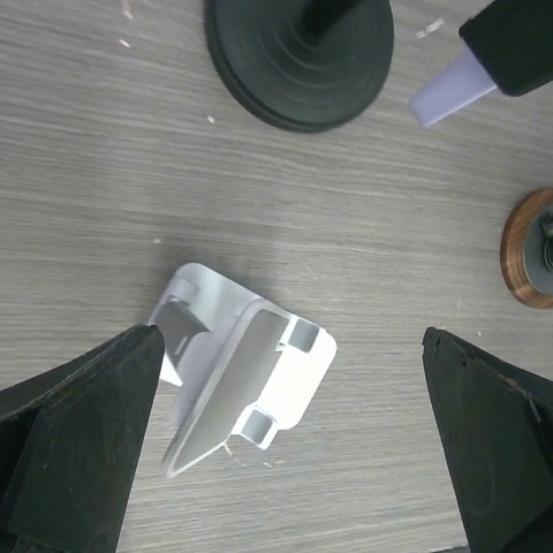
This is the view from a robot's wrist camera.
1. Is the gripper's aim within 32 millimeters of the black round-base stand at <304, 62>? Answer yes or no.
Yes.
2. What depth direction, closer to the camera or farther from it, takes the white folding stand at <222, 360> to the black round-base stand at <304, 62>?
farther
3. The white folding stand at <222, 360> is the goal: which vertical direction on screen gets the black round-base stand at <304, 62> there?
down
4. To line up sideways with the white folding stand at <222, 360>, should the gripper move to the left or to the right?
left
